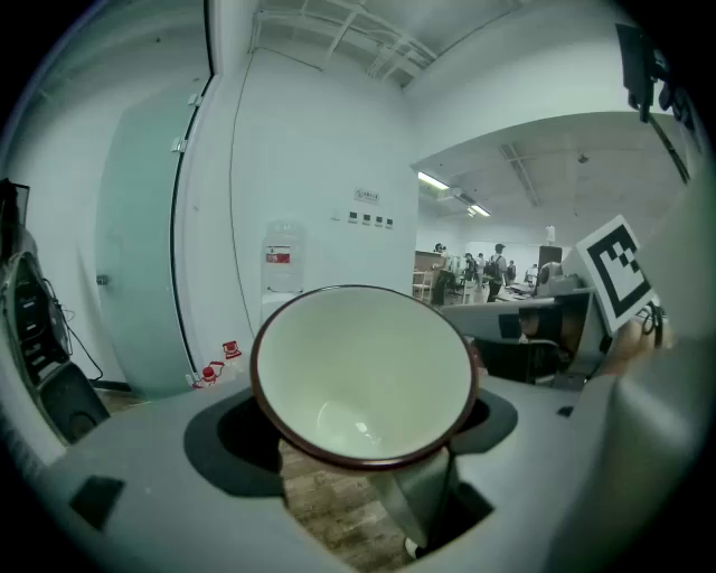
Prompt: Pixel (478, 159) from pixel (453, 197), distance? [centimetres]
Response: 125 centimetres

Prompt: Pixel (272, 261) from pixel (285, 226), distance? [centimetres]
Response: 23 centimetres

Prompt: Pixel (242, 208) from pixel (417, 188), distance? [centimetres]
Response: 175 centimetres

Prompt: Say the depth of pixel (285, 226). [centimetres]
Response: 94 centimetres

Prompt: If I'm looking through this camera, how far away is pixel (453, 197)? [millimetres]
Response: 3952 millimetres

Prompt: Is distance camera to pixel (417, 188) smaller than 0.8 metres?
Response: No

